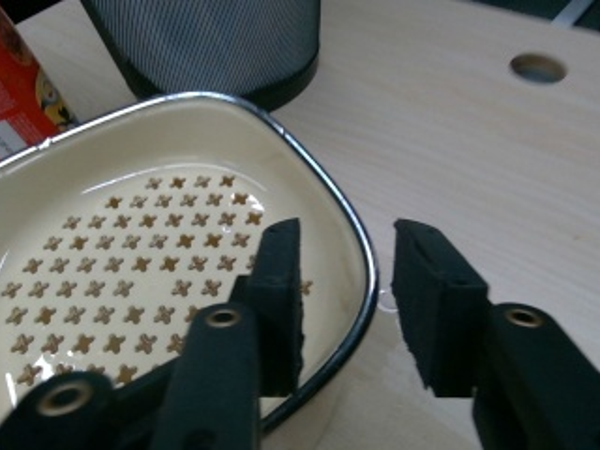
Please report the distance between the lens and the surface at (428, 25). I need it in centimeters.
43.3 centimeters
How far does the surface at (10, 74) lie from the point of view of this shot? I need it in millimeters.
260 millimeters
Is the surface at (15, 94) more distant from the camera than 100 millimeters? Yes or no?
Yes
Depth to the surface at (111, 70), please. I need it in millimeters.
432 millimeters
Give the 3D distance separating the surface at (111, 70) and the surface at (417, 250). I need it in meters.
0.443 meters
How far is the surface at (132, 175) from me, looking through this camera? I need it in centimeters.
19.0 centimeters
